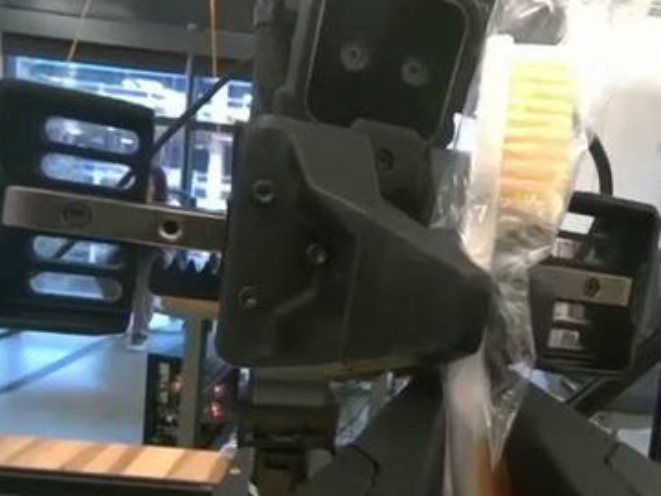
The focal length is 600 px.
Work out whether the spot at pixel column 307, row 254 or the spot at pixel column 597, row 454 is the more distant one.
spot at pixel column 307, row 254
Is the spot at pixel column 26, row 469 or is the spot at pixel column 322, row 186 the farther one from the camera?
spot at pixel column 26, row 469
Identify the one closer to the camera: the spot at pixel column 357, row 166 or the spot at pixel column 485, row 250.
spot at pixel column 485, row 250
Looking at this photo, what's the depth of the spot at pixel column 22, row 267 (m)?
0.156
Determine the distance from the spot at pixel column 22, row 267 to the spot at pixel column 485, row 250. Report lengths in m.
0.119
